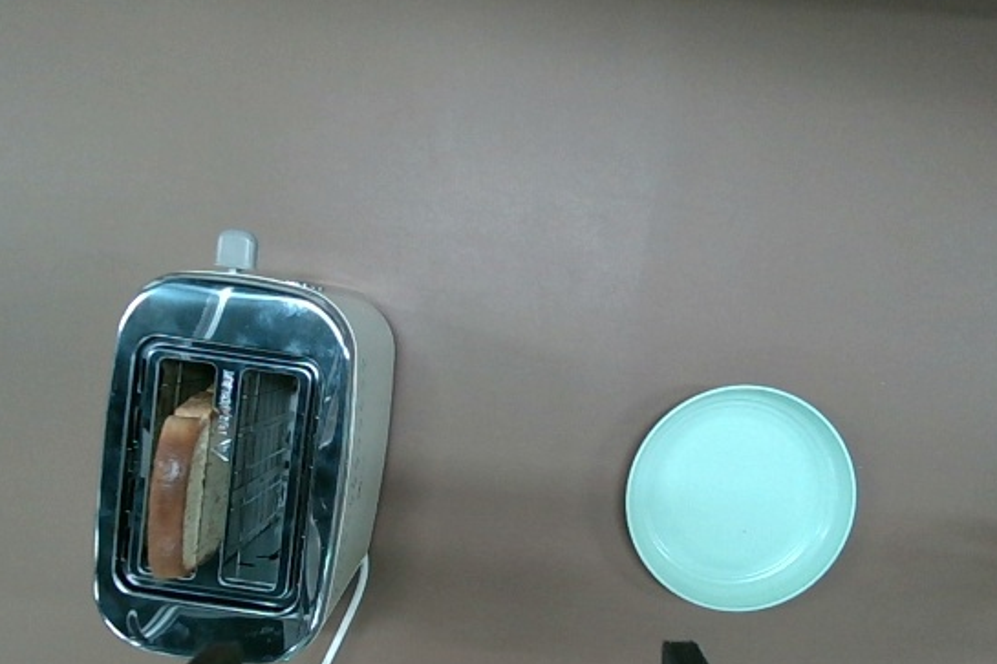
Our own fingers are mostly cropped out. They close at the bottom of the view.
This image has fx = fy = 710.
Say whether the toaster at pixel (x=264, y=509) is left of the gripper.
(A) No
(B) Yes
B

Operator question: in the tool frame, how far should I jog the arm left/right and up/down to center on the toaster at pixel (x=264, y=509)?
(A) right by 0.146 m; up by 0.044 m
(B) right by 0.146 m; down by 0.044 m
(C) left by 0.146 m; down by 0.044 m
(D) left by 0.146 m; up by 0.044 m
C

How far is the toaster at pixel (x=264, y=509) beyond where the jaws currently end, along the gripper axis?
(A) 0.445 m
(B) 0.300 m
B

